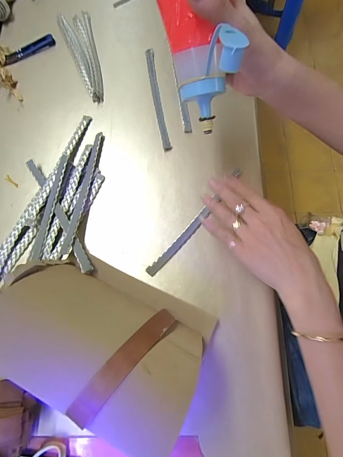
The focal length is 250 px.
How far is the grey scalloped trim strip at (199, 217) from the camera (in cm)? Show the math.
Edges: (240, 173), (149, 274)
Physical span ≈ 18.4 cm
Apparent span = √((240 − 149)² + (274 − 173)²) = 136 px
Depth = focal length × physical span ÷ apparent span = 250 × 18.4 ÷ 136 = 33.8 cm
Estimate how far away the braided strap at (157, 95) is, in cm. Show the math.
Edges: (147, 49), (167, 151)
Physical span ≈ 16.5 cm
Apparent span = √((167 − 147)² + (151 − 49)²) = 104 px
Depth = focal length × physical span ÷ apparent span = 250 × 16.5 ÷ 104 = 39.7 cm
